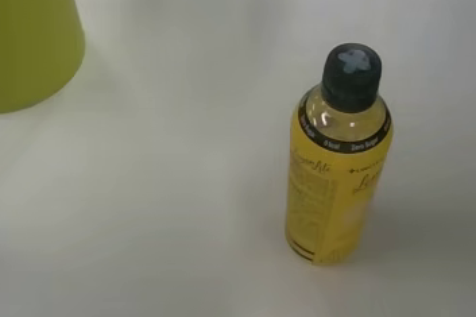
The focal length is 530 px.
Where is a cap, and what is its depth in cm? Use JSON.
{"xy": [349, 78], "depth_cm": 27.1}
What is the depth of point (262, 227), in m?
0.456
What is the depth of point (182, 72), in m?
0.541
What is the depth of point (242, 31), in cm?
57.0
